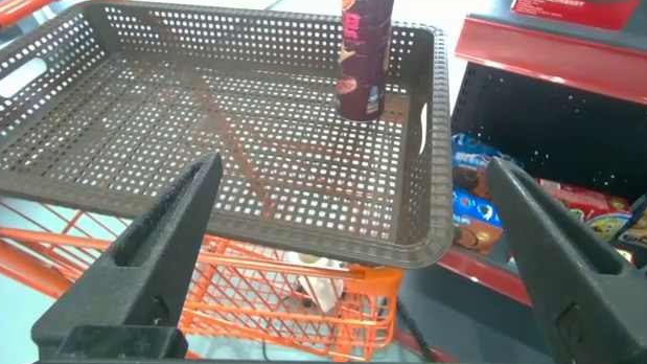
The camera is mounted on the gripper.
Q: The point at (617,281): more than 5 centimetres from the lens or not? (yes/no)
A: Yes.
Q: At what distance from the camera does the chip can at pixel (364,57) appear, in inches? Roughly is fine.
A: Around 14 inches.
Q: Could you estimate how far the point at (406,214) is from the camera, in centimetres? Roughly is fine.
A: Around 33 centimetres.
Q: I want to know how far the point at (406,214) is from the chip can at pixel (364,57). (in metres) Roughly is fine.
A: Around 0.17 metres.
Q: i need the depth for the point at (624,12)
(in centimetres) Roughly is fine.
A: Around 31 centimetres.
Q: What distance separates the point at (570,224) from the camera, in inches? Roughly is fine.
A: Around 4 inches.
